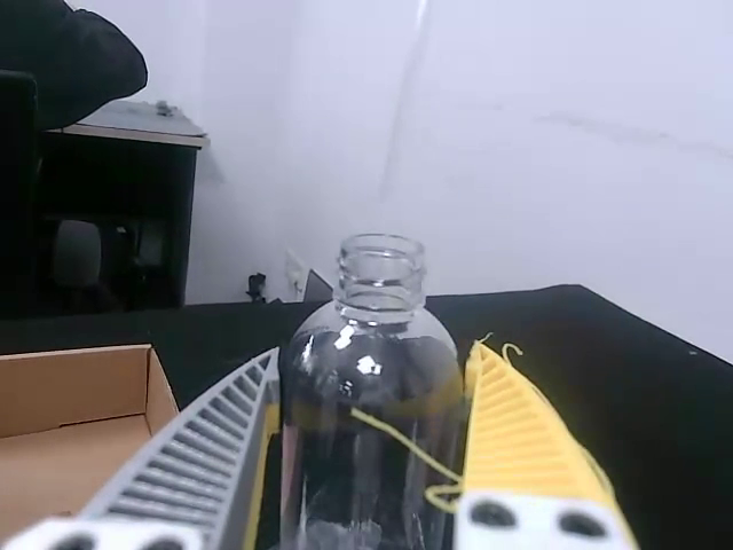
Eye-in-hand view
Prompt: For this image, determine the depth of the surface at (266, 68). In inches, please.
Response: About 61.3 in.

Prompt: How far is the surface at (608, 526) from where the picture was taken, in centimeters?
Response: About 7.2 cm.

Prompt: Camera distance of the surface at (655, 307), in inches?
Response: About 26.8 in.

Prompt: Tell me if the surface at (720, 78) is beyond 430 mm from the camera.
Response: Yes.

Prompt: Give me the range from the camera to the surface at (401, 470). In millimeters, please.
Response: About 112 mm.

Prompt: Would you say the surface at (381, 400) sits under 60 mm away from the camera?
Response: No.

